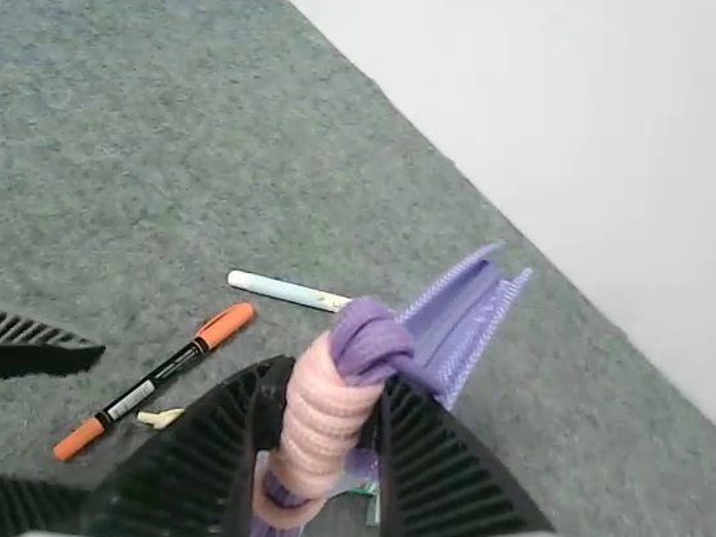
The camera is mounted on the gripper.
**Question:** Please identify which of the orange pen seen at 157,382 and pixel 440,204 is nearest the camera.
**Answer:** orange pen seen at 157,382

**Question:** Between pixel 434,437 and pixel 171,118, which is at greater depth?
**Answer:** pixel 171,118

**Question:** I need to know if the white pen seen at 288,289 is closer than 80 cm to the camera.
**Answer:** Yes.

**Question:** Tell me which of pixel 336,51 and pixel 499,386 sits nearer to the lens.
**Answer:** pixel 499,386

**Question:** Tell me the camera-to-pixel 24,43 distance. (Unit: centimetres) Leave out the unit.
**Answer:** 45.1

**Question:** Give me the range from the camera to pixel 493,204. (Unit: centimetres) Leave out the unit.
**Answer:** 53.7

